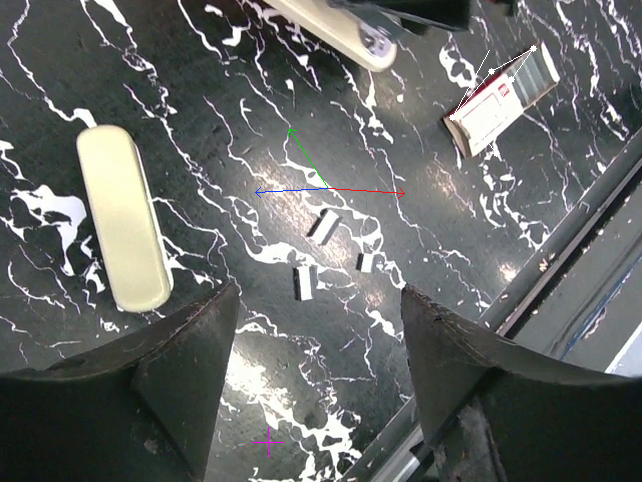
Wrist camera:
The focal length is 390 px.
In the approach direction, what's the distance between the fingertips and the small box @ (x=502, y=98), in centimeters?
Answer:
22.7 cm along the approach axis.
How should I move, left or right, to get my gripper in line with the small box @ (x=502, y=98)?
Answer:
Confirmed: right.
